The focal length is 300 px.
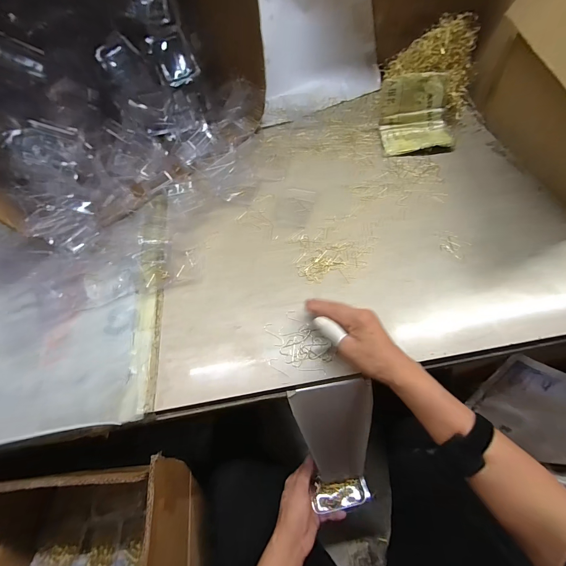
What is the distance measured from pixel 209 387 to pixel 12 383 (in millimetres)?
290

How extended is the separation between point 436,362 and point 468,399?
0.492 meters

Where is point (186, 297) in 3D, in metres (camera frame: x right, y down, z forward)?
(-0.161, 0.024, 0.504)

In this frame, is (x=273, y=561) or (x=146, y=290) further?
(x=146, y=290)

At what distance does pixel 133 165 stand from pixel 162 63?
0.254 meters

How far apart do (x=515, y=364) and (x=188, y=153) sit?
91.5 cm

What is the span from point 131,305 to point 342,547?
3.101 feet

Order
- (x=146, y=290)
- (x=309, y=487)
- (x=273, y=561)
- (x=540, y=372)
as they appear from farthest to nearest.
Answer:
(x=540, y=372) → (x=146, y=290) → (x=309, y=487) → (x=273, y=561)

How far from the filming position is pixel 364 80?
802 mm

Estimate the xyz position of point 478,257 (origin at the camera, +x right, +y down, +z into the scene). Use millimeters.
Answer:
(329, -42, 509)

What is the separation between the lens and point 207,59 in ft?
2.197

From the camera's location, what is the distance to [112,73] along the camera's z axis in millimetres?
628

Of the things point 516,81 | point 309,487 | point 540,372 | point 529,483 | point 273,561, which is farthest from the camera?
point 540,372

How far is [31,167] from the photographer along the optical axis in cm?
50.1

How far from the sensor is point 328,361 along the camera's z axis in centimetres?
42.8

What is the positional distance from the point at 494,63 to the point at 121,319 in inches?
36.34

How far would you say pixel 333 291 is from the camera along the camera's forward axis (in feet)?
1.606

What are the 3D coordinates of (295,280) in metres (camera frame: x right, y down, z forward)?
(0.021, -0.005, 0.507)

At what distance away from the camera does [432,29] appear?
2.105 ft

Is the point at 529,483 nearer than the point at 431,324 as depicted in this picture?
Yes

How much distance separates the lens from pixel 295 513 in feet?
1.354

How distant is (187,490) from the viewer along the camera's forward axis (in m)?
0.488
